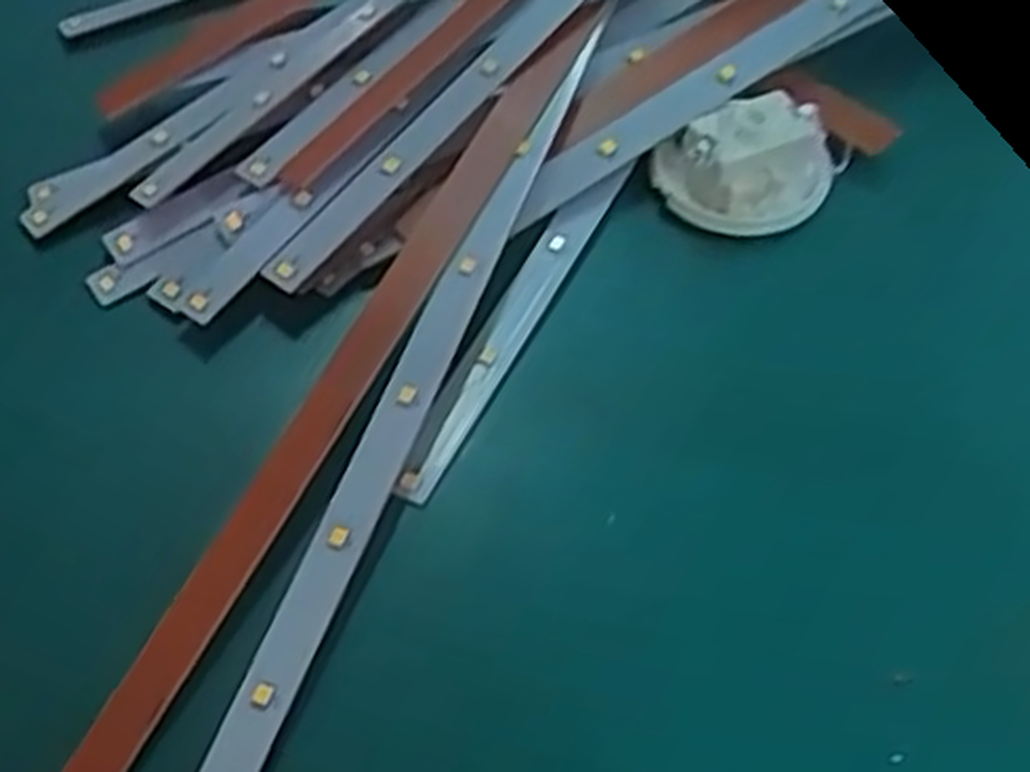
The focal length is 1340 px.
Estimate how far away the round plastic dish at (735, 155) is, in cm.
28.9
